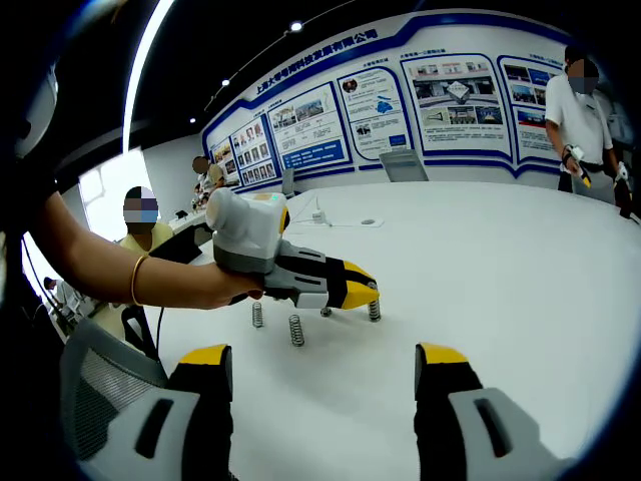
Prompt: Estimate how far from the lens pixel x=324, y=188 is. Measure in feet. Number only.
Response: 4.3

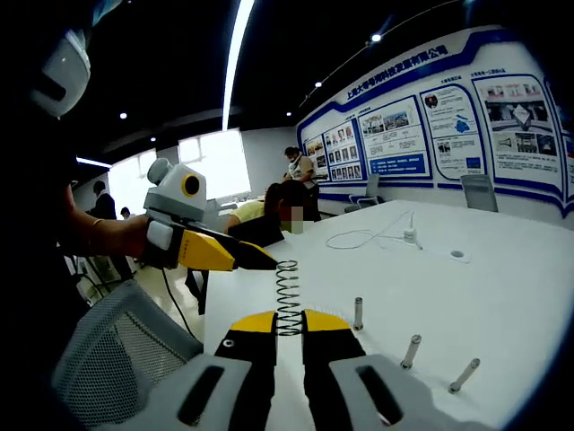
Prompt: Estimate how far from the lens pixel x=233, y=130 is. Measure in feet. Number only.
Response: 13.9

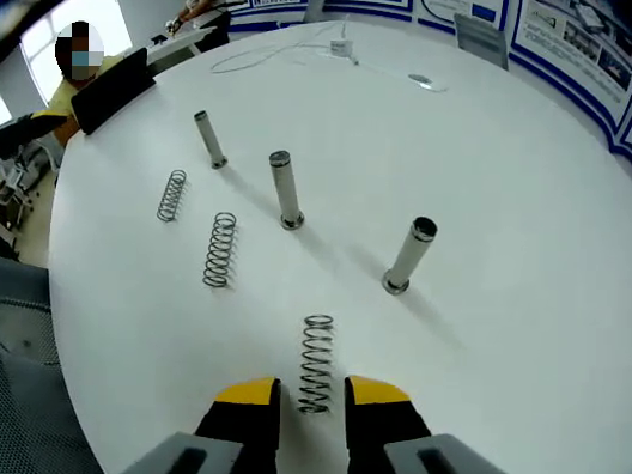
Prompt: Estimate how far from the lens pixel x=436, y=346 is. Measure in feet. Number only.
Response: 0.4

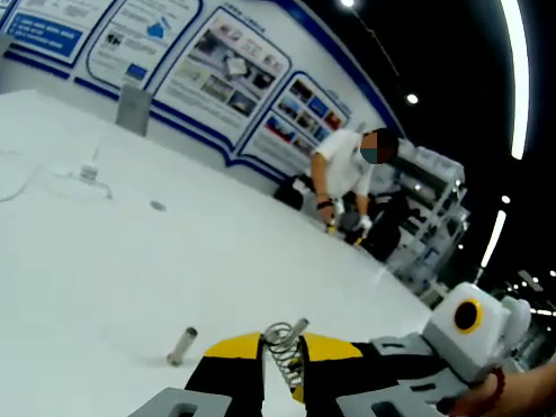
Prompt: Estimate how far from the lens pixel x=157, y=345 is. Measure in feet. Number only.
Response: 0.7

